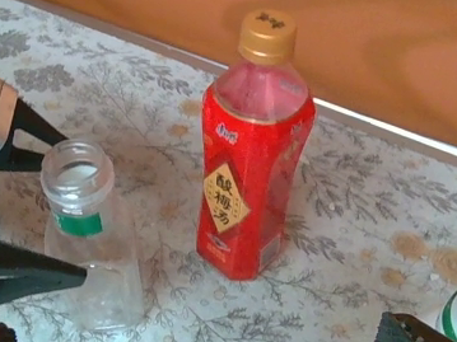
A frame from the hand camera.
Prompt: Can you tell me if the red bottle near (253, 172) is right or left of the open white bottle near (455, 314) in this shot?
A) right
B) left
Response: B

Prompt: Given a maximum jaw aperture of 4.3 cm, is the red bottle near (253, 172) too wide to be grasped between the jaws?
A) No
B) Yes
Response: B

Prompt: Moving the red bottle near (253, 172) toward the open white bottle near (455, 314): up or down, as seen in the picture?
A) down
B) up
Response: A

